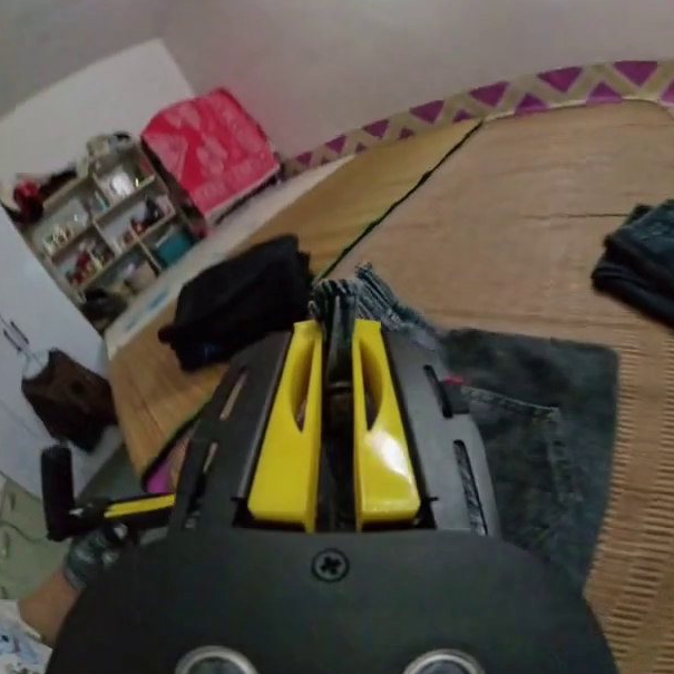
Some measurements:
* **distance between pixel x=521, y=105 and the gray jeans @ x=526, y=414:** 6ft
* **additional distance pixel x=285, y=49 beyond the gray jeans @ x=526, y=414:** 5ft
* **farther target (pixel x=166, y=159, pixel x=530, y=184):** pixel x=166, y=159
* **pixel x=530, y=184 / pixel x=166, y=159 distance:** 9ft
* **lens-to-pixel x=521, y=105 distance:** 4ft
